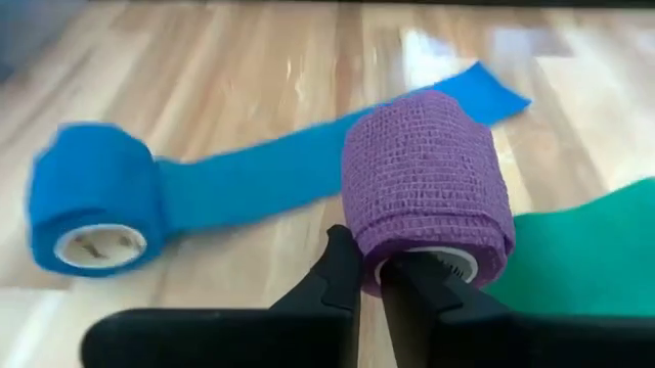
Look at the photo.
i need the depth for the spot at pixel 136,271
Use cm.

15.3 cm

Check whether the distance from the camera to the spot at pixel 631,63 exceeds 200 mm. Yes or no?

Yes

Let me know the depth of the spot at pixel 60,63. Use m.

0.259 m

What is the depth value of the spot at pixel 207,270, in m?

0.153 m

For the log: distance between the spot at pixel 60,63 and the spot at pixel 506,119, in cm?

33.7 cm

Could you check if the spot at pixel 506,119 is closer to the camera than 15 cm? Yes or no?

No

